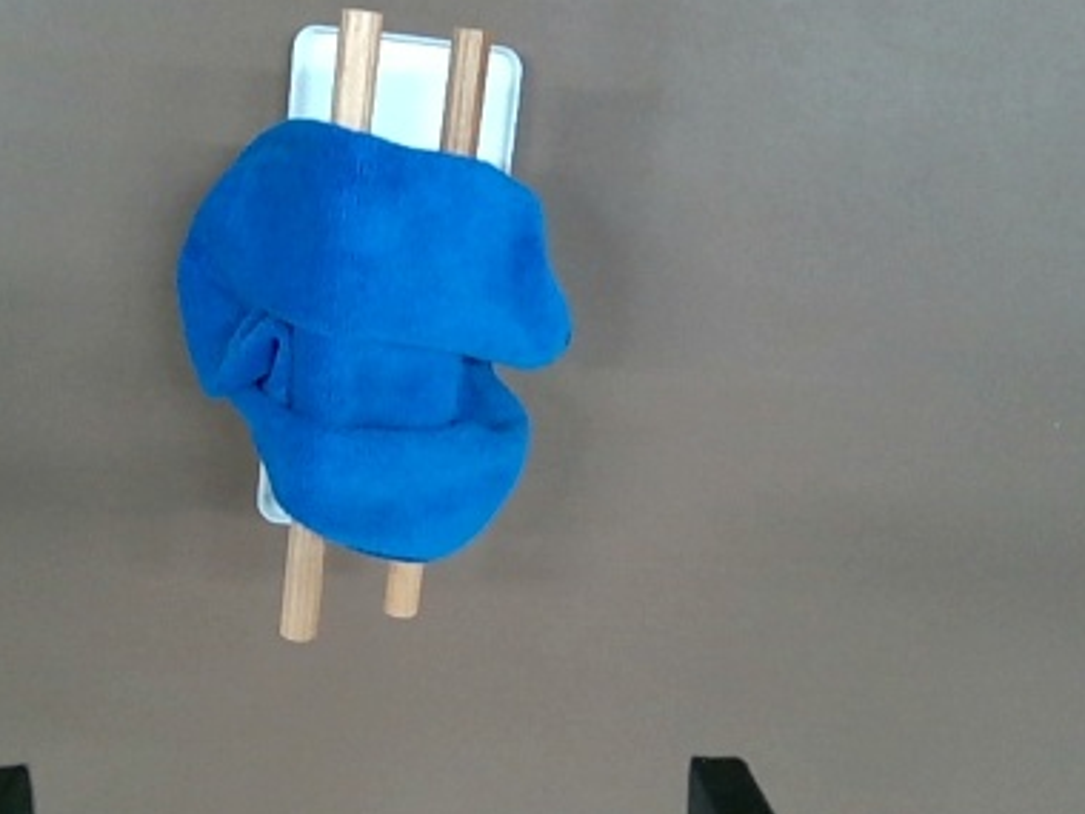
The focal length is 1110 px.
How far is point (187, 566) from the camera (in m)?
0.56
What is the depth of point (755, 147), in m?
0.53
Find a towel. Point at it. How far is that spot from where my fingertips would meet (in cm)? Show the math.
Where the fingertips would meet: at (367, 782), depth ≈ 16.4 cm
Towel: at (361, 272), depth ≈ 39.7 cm
Ahead = object depth - fingertip depth = 39.7 - 16.4 = 23.3 cm
Right of the fingertips ≈ -1.7 cm
Down from the fingertips ≈ -9.5 cm
Straight-line distance = √(ahead² + right² + down²) = √(23.3² + (-1.7)² + (-9.5)²) = 25.2 cm
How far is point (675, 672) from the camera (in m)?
0.58
